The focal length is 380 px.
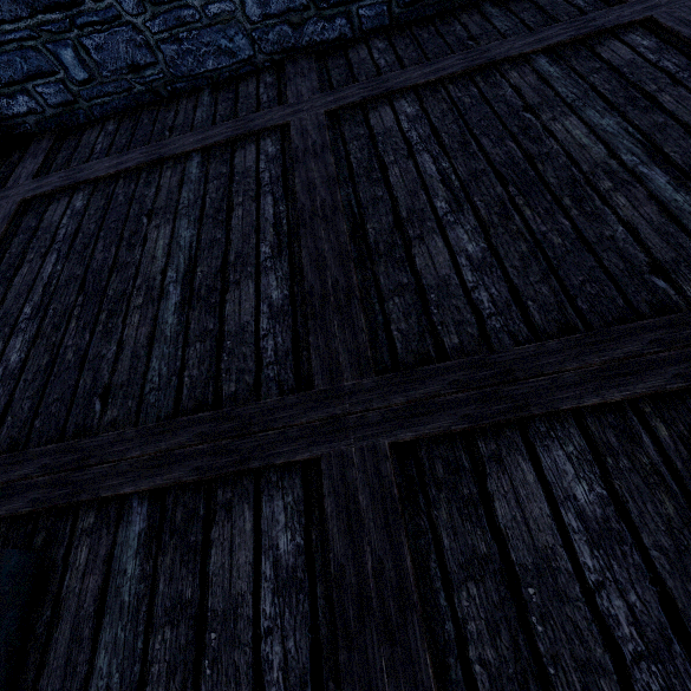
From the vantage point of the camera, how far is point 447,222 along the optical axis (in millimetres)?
2331

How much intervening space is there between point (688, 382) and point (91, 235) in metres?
3.92

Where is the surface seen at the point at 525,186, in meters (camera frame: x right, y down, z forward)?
(1.11, -0.99, 2.36)

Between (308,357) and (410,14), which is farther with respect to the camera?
(410,14)

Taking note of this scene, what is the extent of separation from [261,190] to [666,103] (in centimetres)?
281

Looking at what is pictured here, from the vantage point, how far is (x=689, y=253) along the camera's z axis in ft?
6.19

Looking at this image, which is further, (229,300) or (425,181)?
(425,181)

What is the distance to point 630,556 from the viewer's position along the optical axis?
1.32 metres

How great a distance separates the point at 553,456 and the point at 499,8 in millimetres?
4365

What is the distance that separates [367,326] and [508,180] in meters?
1.37

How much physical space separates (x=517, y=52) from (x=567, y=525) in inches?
141

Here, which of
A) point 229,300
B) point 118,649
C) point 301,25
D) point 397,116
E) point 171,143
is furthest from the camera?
point 301,25

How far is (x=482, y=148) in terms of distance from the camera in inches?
105

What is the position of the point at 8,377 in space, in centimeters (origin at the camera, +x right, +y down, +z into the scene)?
(-215, 20, 240)

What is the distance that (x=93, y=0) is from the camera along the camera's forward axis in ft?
11.6

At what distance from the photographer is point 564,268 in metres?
1.99

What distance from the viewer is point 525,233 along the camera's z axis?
2.16m

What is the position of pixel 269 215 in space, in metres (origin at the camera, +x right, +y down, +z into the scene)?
(-0.55, -0.94, 2.73)

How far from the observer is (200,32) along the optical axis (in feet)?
12.5

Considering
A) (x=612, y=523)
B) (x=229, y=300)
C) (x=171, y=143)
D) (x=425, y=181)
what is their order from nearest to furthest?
(x=612, y=523)
(x=229, y=300)
(x=425, y=181)
(x=171, y=143)

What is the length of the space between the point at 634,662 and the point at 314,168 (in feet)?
10.1

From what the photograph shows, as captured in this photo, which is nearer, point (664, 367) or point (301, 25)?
point (664, 367)

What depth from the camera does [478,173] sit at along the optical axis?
2.51m
